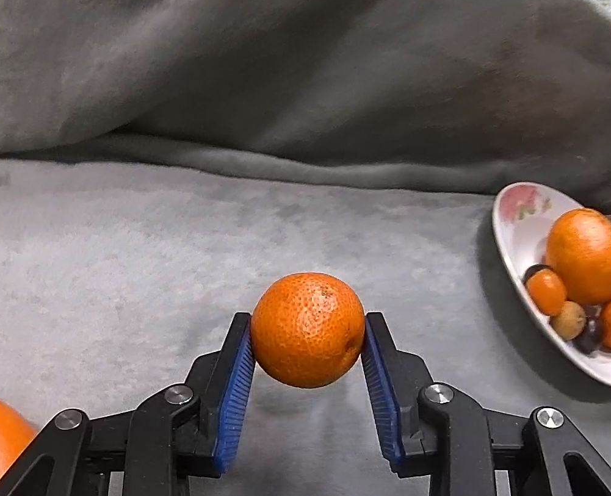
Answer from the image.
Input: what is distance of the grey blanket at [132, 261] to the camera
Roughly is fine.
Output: Approx. 170 millimeters.
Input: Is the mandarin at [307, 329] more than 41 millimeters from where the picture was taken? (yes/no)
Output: Yes.
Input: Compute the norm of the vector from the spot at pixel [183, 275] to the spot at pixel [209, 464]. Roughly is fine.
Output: Approx. 117 millimeters.
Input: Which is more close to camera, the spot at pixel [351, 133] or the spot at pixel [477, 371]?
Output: The spot at pixel [477, 371].
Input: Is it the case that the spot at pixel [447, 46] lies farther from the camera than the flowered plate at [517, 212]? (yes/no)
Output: No.
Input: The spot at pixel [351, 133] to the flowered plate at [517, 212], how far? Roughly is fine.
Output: Approx. 137 millimeters.
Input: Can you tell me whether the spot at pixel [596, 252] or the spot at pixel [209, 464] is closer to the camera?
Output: The spot at pixel [209, 464].
